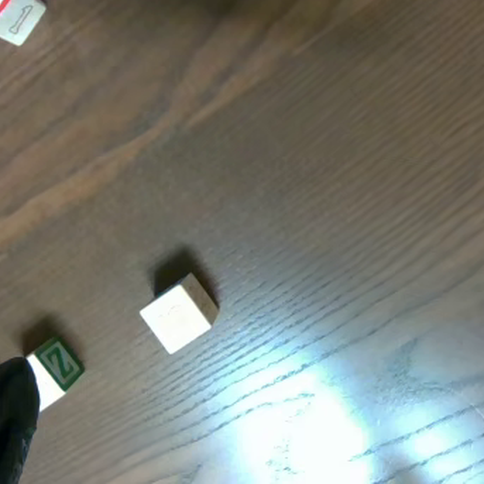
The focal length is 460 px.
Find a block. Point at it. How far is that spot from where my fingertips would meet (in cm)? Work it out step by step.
Where the fingertips would meet: pixel (254, 396), depth ≈ 9.5 cm
Block: pixel (179, 315), depth ≈ 25.4 cm
Ahead = object depth - fingertip depth = 25.4 - 9.5 = 15.9 cm
Right of the fingertips ≈ -4.2 cm
Down from the fingertips ≈ 1.3 cm
Distance = √(ahead² + right² + down²) = √(15.9² + (-4.2)² + 1.3²) = 16.5 cm
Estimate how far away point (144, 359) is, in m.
0.291
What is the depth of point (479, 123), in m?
0.262
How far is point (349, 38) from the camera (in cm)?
26.2
